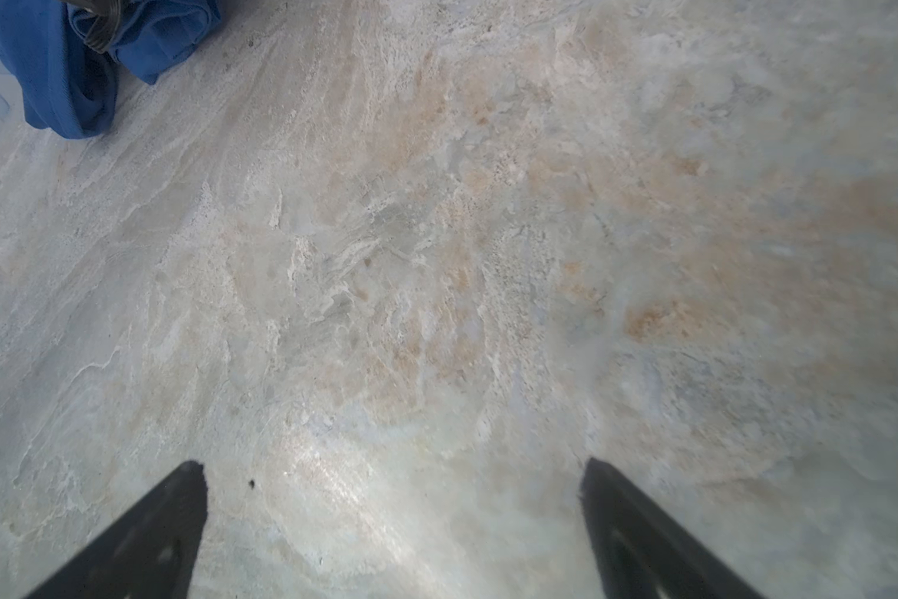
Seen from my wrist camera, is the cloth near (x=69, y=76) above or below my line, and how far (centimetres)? up by 6.2
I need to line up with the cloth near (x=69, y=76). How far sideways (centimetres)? left by 28.8
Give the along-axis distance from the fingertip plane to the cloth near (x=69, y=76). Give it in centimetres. 32.6
